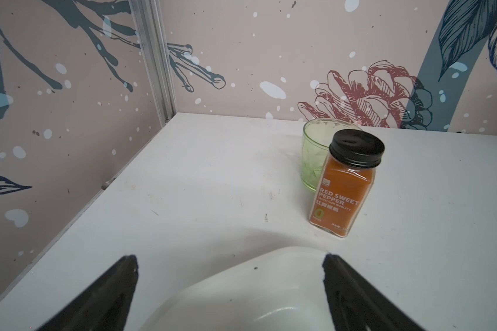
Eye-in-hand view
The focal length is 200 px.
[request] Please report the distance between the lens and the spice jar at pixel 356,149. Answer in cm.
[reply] It's roughly 17.3 cm from the lens.
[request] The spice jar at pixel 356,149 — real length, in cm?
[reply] I'd guess 10.7 cm.
